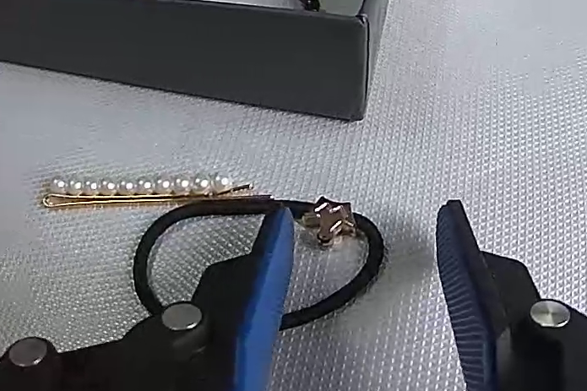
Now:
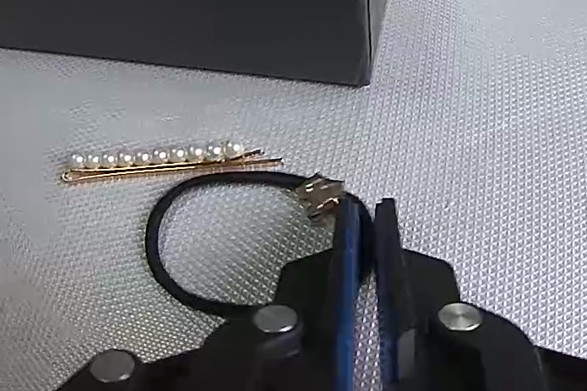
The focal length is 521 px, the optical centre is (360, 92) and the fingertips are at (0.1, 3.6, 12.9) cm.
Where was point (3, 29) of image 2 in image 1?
out of view
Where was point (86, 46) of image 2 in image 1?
[70, 64]
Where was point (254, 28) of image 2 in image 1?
[248, 58]
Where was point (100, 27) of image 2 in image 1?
[87, 46]
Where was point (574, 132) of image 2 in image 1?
[567, 169]
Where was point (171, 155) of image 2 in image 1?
[156, 186]
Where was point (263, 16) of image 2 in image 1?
[259, 47]
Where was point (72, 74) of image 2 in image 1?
[55, 92]
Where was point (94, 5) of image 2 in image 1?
[81, 23]
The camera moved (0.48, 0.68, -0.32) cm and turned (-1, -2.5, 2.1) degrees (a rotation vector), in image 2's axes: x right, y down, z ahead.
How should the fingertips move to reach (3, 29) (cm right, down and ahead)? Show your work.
Same point in image 1: out of view, so can't triangulate
Depth by eye ≈ 16.5 cm
Right of the camera ≈ -13.7 cm
Down from the camera ≈ -2.4 cm
From the fingertips = (right, down, depth) - fingertips = (-13.7, -2.4, 16.5) - (0.1, 3.6, 12.9) = (-13.8, -6.0, 3.6) cm
Between the fingers? no
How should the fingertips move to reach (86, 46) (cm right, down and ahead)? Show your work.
Same point in image 1: (70, 64)
Lens distortion: too large to triangulate
Depth by eye ≈ 16.5 cm
Right of the camera ≈ -9.7 cm
Down from the camera ≈ -1.6 cm
From the fingertips = (right, down, depth) - fingertips = (-9.7, -1.6, 16.5) - (0.1, 3.6, 12.9) = (-9.8, -5.2, 3.6) cm
Between the fingers? no
